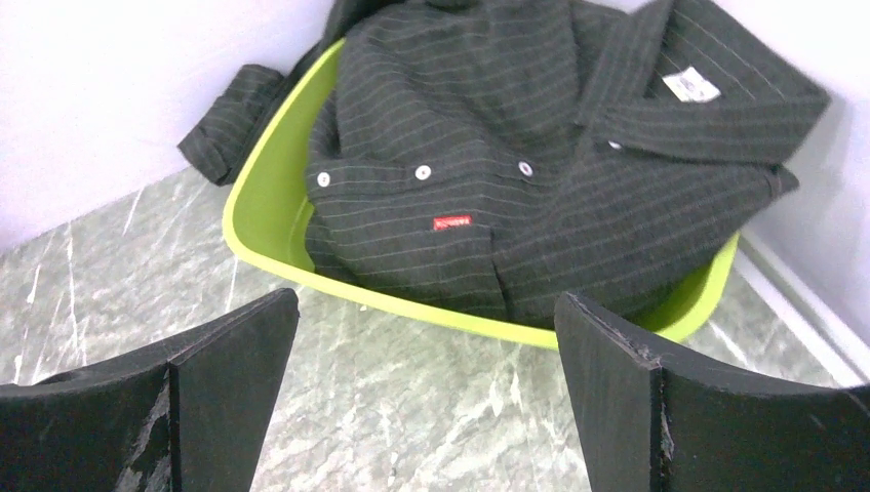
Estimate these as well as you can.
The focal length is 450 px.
<question>The white label is on the left or the right of the end effector?
a) right
b) left</question>
<answer>a</answer>
<question>Is the shirt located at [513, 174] sitting left or right of the fingertips?
a) right
b) left</question>
<answer>a</answer>
<question>What is the projected distance from the fingertips to the white label along the approach direction?
a) 47 millimetres
b) 394 millimetres
c) 195 millimetres
d) 96 millimetres</question>
<answer>c</answer>
<question>find the forward offset of the basin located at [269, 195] from the fingertips along the gripper's axis
a) 74 millimetres
b) 195 millimetres
c) 317 millimetres
d) 120 millimetres</question>
<answer>b</answer>
<question>How far off is the shirt from whoever took this picture?
a) 315 millimetres
b) 179 millimetres</question>
<answer>a</answer>
